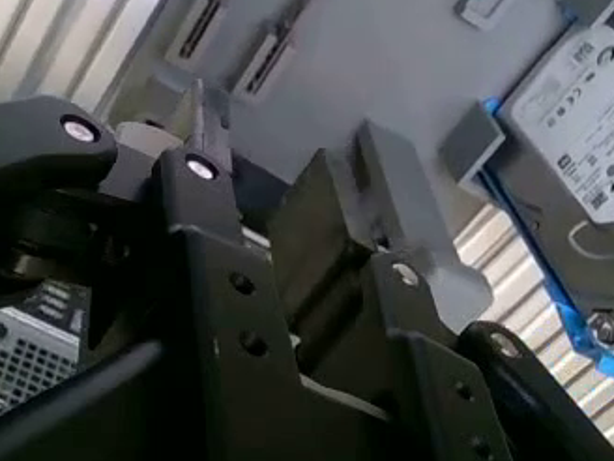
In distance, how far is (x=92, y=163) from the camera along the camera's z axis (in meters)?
0.102

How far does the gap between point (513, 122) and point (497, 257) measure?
11.1 centimetres

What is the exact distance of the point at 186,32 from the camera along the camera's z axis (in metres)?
0.328

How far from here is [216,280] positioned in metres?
0.088

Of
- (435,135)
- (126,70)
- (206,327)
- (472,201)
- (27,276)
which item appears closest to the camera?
(206,327)

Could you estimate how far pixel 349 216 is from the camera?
5.09 inches

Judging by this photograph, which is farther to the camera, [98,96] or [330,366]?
[98,96]

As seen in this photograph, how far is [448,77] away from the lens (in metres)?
0.374

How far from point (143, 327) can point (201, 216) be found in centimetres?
1.7

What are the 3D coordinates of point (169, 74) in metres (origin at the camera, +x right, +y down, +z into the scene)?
(-0.068, -0.078, 0.360)

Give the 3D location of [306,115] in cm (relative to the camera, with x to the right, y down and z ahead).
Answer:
(-0.1, -5.9, 37.8)

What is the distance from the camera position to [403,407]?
0.093 metres

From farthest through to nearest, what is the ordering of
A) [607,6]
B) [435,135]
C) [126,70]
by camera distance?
1. [435,135]
2. [126,70]
3. [607,6]

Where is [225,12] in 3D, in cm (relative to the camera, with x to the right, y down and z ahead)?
(-3.8, -10.3, 34.1)

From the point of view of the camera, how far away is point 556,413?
109 millimetres

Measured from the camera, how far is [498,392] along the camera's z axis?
0.115 metres

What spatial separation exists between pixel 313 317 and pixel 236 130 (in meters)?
0.270

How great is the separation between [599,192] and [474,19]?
10.2 cm

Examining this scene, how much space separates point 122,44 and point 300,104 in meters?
0.094

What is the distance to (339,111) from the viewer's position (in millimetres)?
379

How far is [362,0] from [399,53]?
0.109 ft

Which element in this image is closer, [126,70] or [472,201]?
[126,70]
